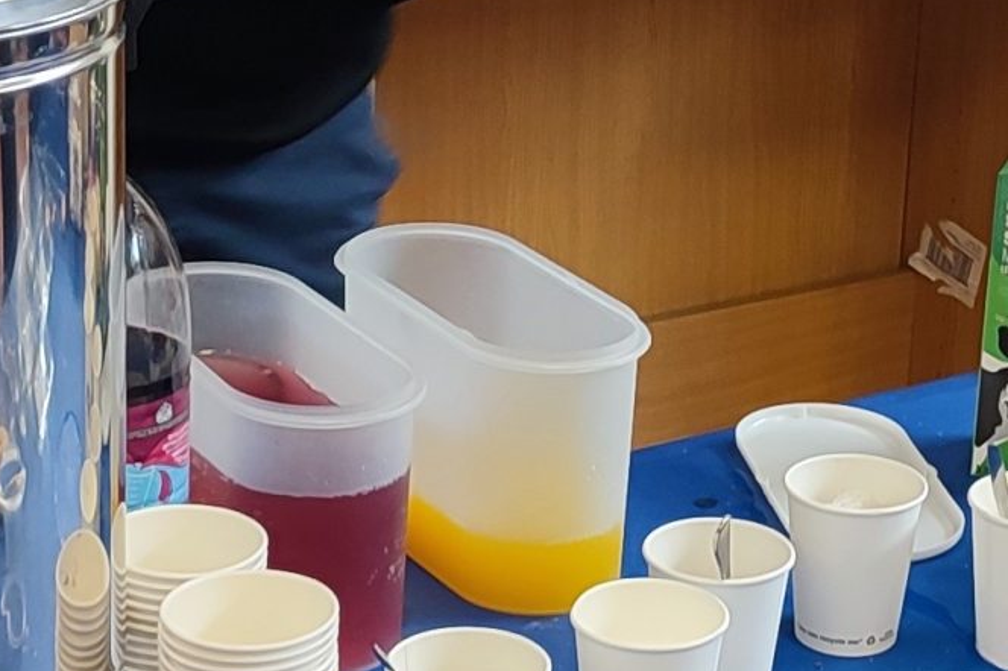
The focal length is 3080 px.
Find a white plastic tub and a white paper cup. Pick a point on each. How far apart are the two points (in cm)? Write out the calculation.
White plastic tub: at (506, 409), depth ≈ 151.1 cm
White paper cup: at (852, 548), depth ≈ 149.7 cm
Gap across the image ≈ 18.0 cm
Depth gap = 151.1 − 149.7 = 1.4 cm
Total distance = √(gap across the image² + depth gap²) = √(18.0² + 1.4²) = 18.1 cm
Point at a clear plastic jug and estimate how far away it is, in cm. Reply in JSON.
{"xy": [308, 442], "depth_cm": 145.5}
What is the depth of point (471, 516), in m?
1.544
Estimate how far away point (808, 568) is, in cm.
151.3
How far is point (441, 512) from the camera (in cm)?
156.5
